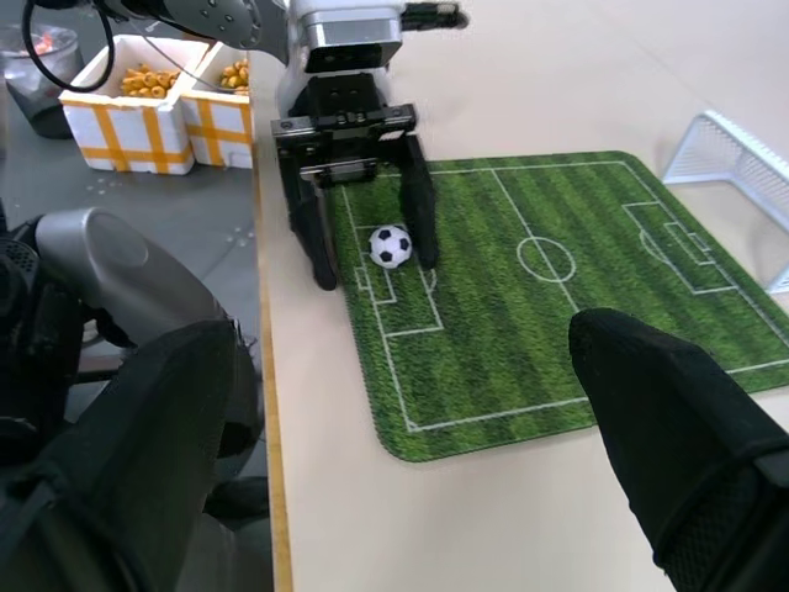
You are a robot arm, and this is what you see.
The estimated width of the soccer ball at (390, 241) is 22 mm.
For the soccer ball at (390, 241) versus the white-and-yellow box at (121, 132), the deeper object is the white-and-yellow box.
